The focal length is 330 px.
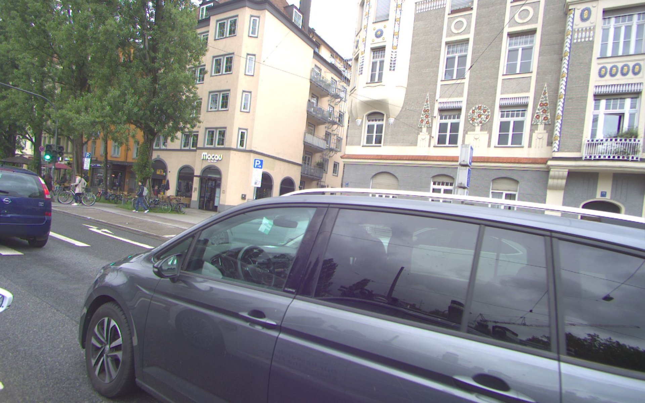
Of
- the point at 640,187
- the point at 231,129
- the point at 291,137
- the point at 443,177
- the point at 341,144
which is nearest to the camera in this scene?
the point at 640,187

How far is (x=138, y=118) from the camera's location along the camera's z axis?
19291 millimetres

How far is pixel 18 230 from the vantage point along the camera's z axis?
621cm

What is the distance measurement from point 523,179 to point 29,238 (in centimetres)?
1936

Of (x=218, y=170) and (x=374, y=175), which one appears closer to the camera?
(x=374, y=175)

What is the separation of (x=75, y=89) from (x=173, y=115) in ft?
43.0

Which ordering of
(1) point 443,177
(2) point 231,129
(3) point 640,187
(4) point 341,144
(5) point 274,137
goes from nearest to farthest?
(3) point 640,187 < (1) point 443,177 < (2) point 231,129 < (5) point 274,137 < (4) point 341,144

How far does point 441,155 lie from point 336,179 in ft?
74.8

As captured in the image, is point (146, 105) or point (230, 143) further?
point (230, 143)

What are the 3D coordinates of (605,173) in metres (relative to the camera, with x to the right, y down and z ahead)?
(13.07, -1.65, 15.41)

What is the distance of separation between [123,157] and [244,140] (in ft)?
59.8

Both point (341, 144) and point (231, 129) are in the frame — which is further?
point (341, 144)

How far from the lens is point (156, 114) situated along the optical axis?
22.1 m

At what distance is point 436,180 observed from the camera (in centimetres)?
1951

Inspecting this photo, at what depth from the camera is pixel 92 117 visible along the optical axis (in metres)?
17.5

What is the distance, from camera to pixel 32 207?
21.0 feet

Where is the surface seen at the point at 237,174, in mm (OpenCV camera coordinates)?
(-7124, -2856, 27362)

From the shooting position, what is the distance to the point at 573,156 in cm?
1542

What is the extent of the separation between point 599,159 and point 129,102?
2341 centimetres

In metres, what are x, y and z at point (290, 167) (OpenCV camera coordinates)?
(-3.22, -3.92, 31.52)

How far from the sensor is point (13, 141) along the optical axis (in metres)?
36.1

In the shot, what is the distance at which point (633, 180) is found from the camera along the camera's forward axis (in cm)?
1489

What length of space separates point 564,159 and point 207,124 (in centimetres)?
2535
